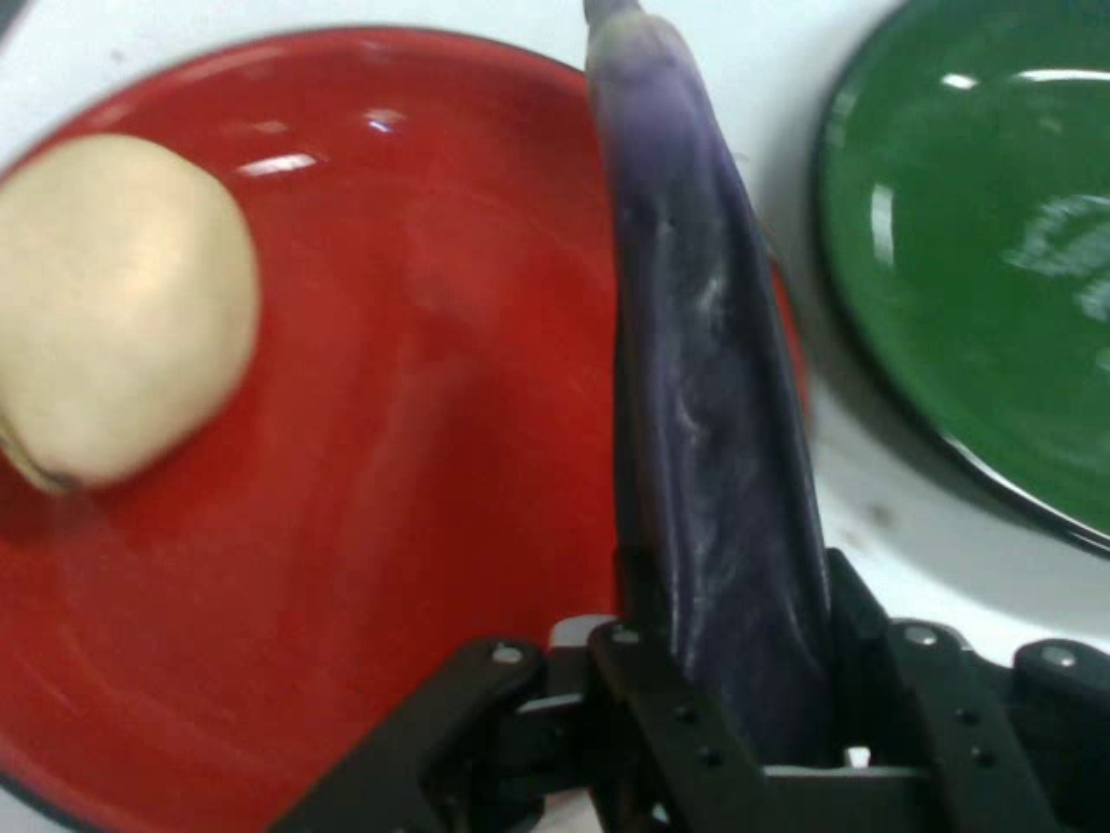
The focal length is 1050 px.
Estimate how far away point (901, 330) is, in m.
0.32
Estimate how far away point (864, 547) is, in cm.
29.5
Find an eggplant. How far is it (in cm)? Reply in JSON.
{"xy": [711, 434], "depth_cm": 16.7}
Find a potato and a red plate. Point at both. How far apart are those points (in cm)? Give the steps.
Potato: pixel (113, 304), depth: about 24.9 cm
Red plate: pixel (401, 519), depth: about 29.2 cm
Offset across the image: about 8.2 cm
Depth offset = 29.2 - 24.9 = 4.3 cm
Distance = sqrt(offset across the image^2 + depth offset^2) = sqrt(8.2^2 + 4.3^2) = 9.3 cm
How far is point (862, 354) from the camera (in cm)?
31.3
